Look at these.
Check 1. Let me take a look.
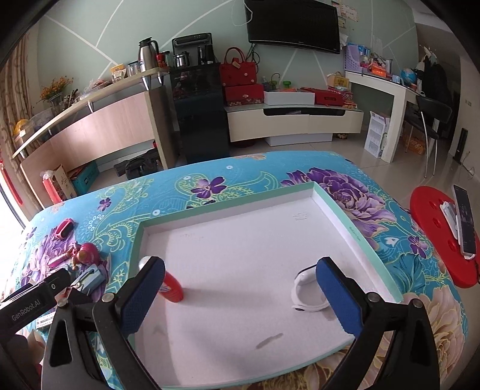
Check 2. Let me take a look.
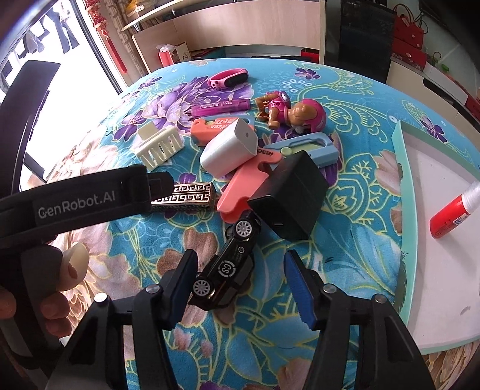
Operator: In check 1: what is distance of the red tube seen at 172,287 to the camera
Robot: 170mm
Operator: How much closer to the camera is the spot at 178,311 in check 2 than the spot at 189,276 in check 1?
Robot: 139mm
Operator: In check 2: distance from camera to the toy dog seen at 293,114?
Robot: 163mm
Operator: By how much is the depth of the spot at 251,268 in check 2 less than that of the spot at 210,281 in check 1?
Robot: 88mm
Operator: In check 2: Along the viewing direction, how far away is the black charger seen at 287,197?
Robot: 107mm
